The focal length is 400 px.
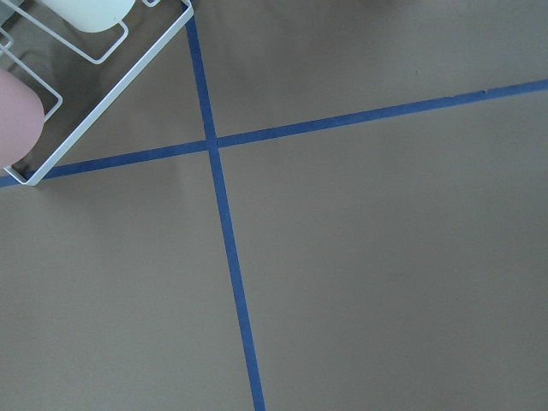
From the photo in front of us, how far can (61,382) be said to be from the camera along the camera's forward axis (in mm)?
369

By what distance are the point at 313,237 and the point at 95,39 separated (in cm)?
28.1

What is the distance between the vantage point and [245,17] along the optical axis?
384 mm

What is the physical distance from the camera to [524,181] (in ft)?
1.257

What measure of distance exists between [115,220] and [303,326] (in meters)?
0.204

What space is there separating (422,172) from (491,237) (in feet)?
0.297

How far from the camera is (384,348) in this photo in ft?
1.233

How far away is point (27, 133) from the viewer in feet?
0.998

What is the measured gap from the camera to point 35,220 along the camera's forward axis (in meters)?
0.374

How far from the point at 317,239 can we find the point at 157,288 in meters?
0.157

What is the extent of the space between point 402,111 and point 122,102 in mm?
268

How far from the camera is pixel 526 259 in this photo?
381 mm

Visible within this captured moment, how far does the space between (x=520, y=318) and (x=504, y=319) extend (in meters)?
0.015

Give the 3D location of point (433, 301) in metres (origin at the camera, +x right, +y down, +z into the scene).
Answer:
(0.151, 0.089, 0.378)

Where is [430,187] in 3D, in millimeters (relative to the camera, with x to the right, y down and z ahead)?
(149, -20, 382)

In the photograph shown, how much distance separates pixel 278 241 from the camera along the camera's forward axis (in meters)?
0.378

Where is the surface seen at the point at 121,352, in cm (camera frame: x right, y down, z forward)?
(-14.3, 13.5, 37.1)

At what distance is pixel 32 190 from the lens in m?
0.375
